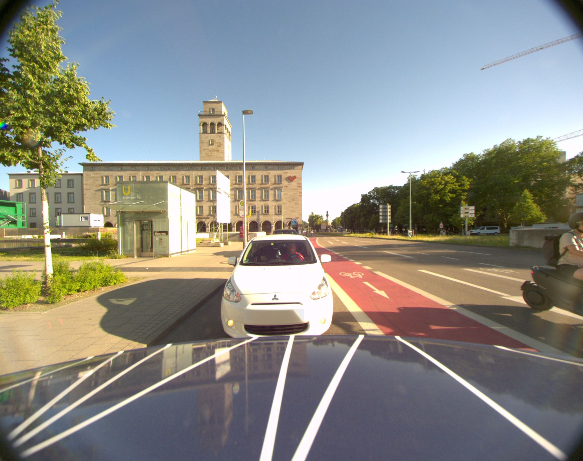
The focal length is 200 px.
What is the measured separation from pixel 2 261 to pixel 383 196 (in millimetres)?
82007

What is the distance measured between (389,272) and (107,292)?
879 centimetres

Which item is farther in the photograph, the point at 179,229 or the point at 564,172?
the point at 564,172

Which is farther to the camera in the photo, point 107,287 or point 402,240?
point 402,240

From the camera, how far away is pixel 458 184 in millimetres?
49677

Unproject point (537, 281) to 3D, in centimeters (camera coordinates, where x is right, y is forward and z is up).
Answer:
(403, 336, -80)

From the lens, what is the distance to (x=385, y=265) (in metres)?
9.03

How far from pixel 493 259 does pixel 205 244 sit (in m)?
19.5

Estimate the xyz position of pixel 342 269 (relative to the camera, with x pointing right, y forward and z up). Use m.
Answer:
(2.06, 8.53, -1.52)

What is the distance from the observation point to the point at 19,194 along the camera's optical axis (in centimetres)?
5811

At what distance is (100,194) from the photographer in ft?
180

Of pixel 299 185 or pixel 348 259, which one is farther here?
pixel 299 185

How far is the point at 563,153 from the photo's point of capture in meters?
60.9

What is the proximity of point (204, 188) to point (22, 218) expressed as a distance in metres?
41.1

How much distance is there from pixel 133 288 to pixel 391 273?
8278mm

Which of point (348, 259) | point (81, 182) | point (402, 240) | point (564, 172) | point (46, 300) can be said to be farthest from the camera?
point (81, 182)

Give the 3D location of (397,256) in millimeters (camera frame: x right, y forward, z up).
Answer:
(5921, 11539, -1345)

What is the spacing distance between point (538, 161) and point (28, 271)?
87663mm

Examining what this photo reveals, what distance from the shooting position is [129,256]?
11.3 meters

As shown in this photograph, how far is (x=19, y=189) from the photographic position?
190 feet

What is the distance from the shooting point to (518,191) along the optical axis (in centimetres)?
4971

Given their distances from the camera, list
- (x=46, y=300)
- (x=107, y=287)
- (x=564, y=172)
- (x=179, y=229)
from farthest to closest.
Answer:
(x=564, y=172), (x=179, y=229), (x=107, y=287), (x=46, y=300)

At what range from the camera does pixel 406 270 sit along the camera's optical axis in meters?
7.93
